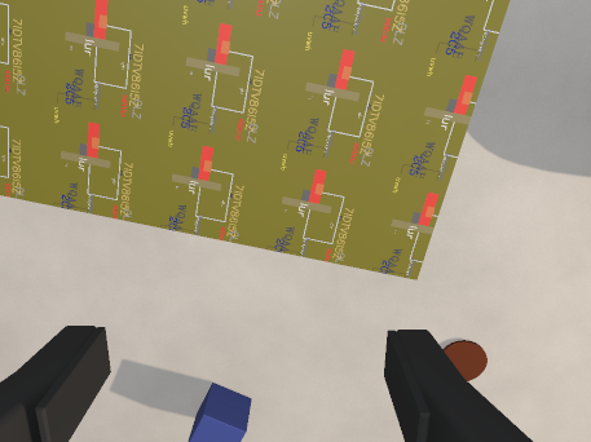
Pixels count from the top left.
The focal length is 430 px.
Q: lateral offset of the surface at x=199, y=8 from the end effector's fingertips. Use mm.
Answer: Left by 27 millimeters.
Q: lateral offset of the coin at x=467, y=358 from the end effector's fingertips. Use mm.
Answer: Right by 107 millimeters.
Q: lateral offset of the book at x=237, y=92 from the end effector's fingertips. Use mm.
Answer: Left by 12 millimeters.
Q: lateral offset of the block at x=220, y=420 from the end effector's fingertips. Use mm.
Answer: Left by 25 millimeters.
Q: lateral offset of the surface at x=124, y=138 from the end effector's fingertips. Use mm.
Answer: Left by 65 millimeters.
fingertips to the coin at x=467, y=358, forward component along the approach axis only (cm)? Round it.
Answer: 11 centimeters.
